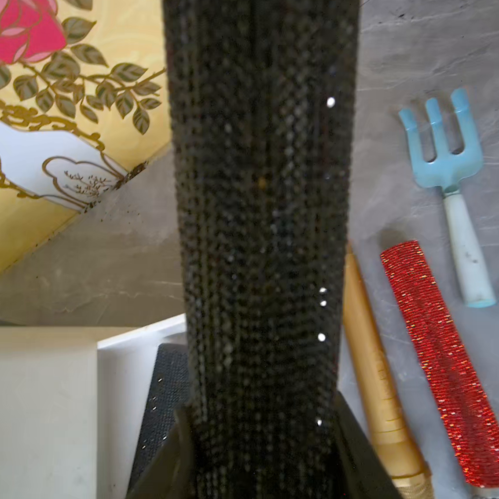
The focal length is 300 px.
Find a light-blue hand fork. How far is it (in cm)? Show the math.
Position in the image: (440, 173)
Edge pixels: (432, 98), (484, 306)
Span in the image = √((484 - 432)² + (306 - 98)²) = 214 px
Real span ≈ 22.1 cm
Distance from the camera = focal length × real span / span in the image = 300 × 22.1 / 214 = 31.0 cm
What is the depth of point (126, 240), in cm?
45.2
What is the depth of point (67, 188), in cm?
47.9
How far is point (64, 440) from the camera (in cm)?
19.7
